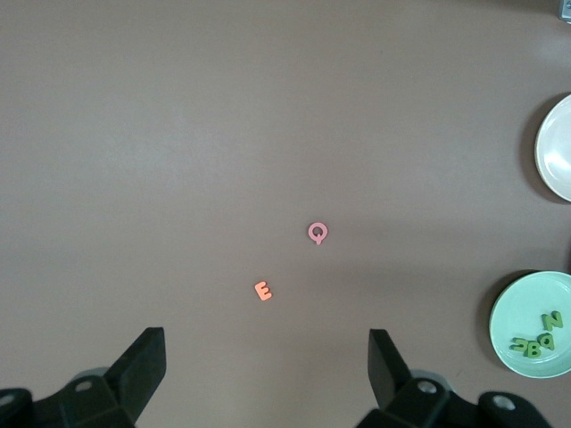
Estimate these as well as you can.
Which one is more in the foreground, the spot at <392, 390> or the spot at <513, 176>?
The spot at <392, 390>.
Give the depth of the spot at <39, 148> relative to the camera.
Approx. 59 centimeters.
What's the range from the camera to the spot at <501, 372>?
Approx. 65 centimeters.
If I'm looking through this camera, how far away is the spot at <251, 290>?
Approx. 63 centimeters.
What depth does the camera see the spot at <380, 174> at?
Approx. 61 centimeters.
